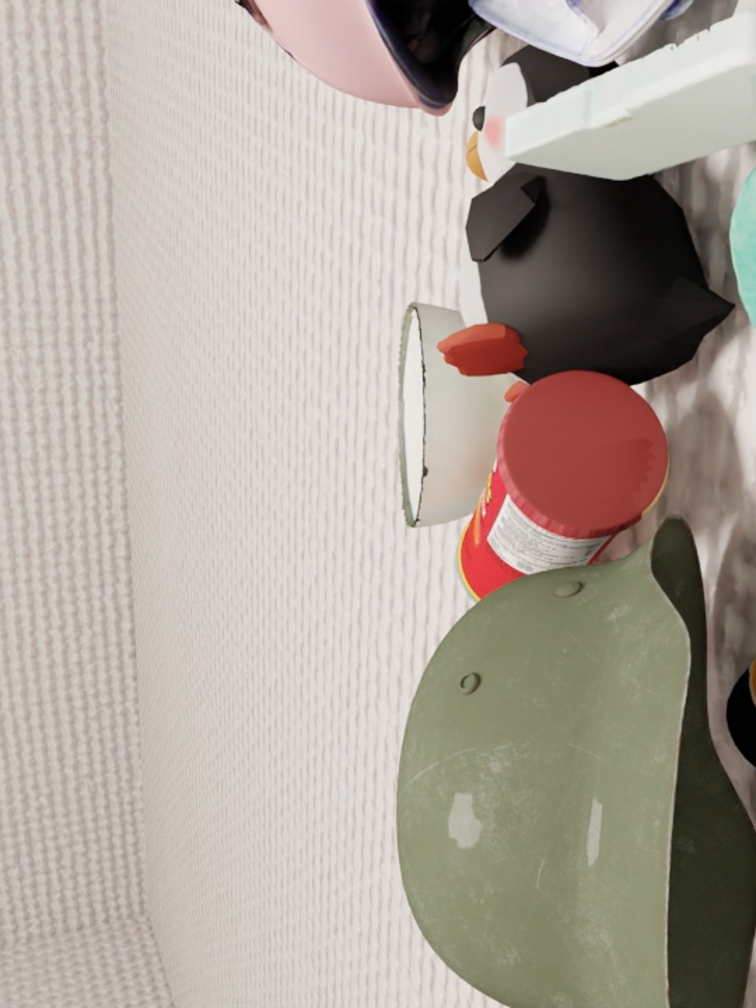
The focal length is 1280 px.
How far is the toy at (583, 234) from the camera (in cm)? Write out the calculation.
Edge pixels: (504, 61), (667, 374)
True size across the line of sight: about 18.4 cm
Apparent size = sqrt((667 - 504)^2 + (374 - 61)^2) = 353 px
Distance = focal length * true size / apparent size = 1280 * 18.4 / 353 = 66.7 cm
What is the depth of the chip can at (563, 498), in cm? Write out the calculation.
Edge pixels: (563, 372), (563, 567)
True size across the line of sight: about 11.1 cm
Apparent size = 567 - 372 = 195 px
Distance = focal length * true size / apparent size = 1280 * 11.1 / 195 = 72.9 cm
